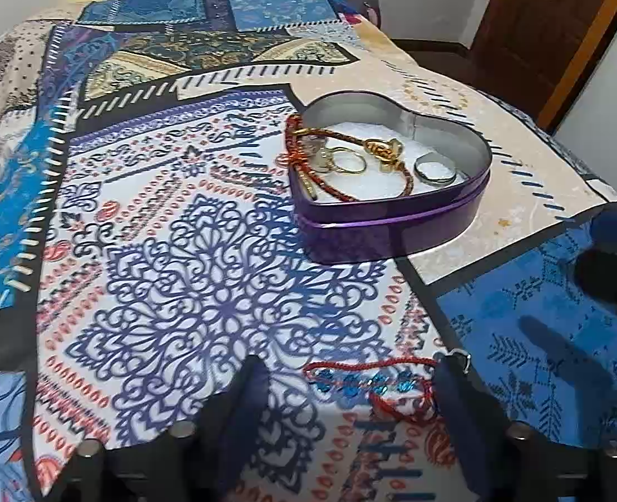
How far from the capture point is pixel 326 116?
0.183m

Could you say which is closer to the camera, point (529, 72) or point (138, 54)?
point (138, 54)

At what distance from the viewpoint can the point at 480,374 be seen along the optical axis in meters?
0.116

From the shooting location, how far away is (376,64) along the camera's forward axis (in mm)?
270

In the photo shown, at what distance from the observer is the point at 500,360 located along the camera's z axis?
0.118m

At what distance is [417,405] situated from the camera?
4.40 inches

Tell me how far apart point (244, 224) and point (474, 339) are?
0.383 feet

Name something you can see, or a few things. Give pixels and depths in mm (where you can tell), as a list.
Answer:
- heart-shaped tin (396, 208): 128 mm
- red bracelet (372, 384)
- red-and-gold cord (302, 165)
- gold chain (385, 149)
- silver ring (435, 169)
- patterned bedspread (195, 274): 147 mm

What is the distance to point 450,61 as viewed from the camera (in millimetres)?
1722

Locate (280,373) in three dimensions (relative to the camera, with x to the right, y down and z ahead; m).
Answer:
(-0.011, 0.045, 0.121)

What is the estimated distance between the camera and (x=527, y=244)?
14.7 cm

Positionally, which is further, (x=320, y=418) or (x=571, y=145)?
(x=571, y=145)

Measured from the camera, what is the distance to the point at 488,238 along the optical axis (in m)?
0.151

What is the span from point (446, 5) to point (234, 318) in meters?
2.154

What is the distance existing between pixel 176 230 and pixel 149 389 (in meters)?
0.082

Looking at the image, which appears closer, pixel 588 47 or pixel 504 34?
pixel 588 47

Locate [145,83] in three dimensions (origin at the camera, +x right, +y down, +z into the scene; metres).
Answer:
(-0.132, -0.133, 0.226)

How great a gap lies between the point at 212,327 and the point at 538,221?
0.171 m
